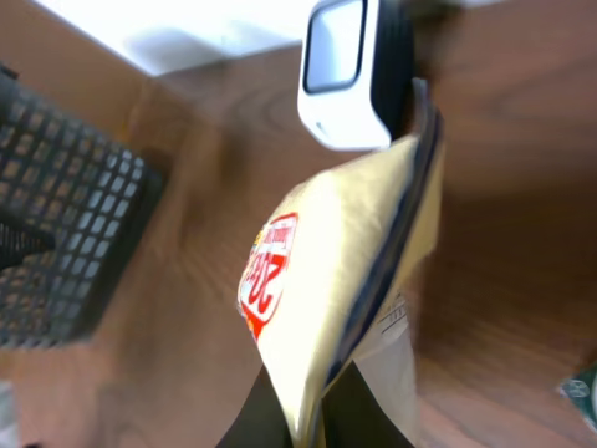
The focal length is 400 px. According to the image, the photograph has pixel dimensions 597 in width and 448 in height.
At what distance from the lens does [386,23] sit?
0.33 m

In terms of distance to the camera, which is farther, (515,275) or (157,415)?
(157,415)

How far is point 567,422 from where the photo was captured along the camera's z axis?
0.21 metres

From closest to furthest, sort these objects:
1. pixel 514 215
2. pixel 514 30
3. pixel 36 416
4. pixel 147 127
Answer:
pixel 514 215 → pixel 514 30 → pixel 36 416 → pixel 147 127

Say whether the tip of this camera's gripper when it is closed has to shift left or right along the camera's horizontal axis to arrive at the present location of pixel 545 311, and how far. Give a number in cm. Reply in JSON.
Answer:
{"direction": "right", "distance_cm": 14.5}

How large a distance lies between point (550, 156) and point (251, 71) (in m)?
0.47

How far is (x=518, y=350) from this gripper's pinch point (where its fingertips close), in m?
0.20

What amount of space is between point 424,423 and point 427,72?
0.948 feet

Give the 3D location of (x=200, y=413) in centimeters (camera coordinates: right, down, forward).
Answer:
(-10.1, 19.7, 41.7)

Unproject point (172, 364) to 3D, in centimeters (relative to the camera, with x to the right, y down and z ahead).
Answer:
(-15.2, 16.8, 48.4)

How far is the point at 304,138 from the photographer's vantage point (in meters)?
0.46

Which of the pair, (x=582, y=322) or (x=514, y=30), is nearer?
(x=582, y=322)

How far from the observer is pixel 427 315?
0.28 m

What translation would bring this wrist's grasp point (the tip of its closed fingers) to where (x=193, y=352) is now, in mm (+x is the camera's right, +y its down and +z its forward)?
(-121, 114, 369)

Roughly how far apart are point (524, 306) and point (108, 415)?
1.784 feet

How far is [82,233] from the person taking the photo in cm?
61.4

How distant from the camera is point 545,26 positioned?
0.30 metres

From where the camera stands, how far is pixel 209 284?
0.49 m

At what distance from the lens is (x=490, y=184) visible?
286mm

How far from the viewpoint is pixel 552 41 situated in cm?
29.2

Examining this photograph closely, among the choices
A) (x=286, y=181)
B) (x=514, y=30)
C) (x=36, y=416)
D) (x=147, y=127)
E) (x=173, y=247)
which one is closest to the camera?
(x=514, y=30)

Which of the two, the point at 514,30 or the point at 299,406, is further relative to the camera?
the point at 514,30

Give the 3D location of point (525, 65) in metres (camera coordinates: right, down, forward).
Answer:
(0.170, -0.119, 0.300)

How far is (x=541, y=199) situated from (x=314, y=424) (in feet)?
0.83

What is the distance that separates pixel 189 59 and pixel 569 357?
2.584ft

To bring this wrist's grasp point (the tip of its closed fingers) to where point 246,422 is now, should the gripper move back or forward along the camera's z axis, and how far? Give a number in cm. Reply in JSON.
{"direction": "back", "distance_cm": 3.5}

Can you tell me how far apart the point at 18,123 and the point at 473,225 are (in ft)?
1.85
